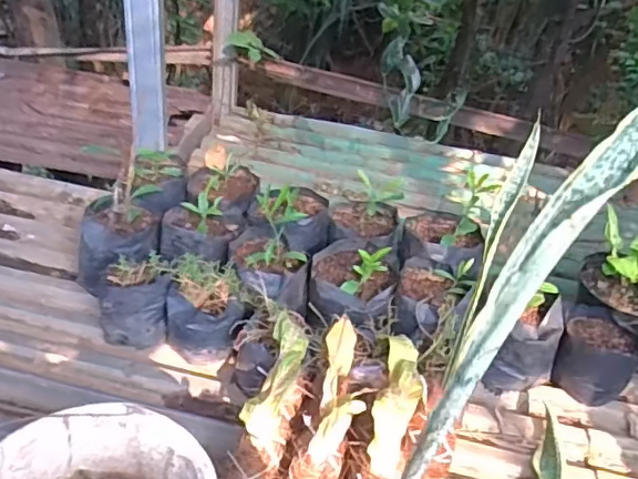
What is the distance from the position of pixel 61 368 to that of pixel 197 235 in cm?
31.3

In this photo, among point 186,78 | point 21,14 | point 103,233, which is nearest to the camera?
point 103,233

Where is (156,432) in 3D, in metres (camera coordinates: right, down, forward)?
(-0.199, 0.237, 0.759)

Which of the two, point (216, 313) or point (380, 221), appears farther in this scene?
point (380, 221)

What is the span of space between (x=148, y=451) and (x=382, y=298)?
0.47m

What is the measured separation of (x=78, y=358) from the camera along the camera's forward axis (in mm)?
1035

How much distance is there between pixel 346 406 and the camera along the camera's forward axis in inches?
32.23

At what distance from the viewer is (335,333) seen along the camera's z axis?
916mm

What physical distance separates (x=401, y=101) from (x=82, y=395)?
0.78 meters

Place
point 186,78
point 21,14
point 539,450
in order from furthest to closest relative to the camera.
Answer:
point 21,14, point 186,78, point 539,450

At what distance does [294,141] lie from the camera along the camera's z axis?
69.40 inches

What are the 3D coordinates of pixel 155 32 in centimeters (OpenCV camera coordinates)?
(-33.3, -42.0, 126.0)

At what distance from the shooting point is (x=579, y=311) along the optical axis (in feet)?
3.63

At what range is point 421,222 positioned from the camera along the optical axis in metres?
1.23

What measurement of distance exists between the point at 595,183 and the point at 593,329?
2.429 ft

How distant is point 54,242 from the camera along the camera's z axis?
131.2 cm

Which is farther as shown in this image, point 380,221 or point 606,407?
point 380,221

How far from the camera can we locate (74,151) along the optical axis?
162.5 centimetres

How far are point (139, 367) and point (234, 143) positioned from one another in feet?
2.65

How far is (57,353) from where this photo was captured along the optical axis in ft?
3.41

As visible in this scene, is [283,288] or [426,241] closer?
[283,288]

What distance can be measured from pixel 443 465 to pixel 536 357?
0.24 m

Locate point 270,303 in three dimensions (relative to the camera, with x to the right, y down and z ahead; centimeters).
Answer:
(-7.8, 10.3, 100.6)
